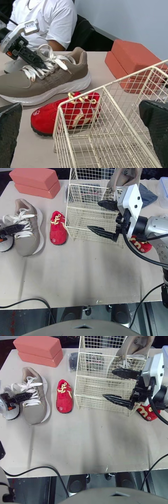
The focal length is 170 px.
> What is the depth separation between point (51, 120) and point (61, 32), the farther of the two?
Approximately 563 mm
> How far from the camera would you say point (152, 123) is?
Approximately 93 mm
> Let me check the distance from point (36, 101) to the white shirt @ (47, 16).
Approximately 634 mm
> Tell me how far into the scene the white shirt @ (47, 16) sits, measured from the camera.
Approximately 847 mm
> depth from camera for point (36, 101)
Approximately 354 mm
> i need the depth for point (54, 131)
Approximately 266 mm
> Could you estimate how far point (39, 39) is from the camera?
Approximately 876 mm
